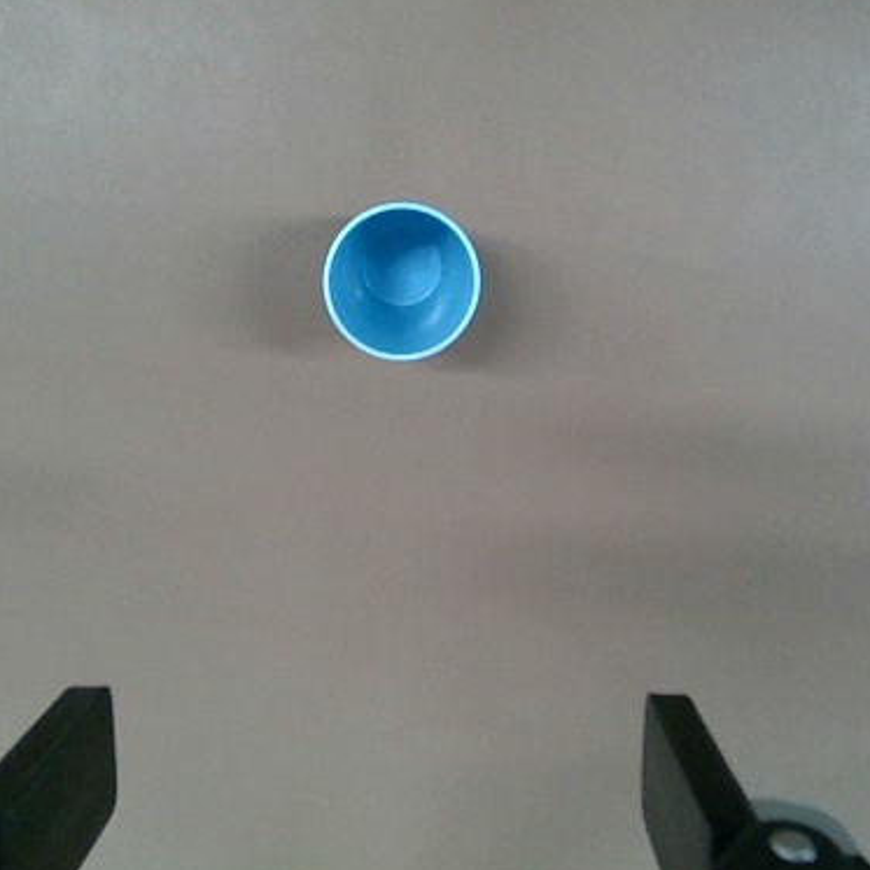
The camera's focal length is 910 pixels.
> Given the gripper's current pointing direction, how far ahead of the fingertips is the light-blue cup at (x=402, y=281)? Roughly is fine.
About 40 cm along the axis.
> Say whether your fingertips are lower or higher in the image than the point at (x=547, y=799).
In the image, the fingertips appear higher than the point at (x=547, y=799).
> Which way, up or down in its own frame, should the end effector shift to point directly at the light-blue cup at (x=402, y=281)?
You'd move up.
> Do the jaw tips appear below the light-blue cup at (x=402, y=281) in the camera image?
Yes.
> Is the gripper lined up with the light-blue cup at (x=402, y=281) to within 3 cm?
No
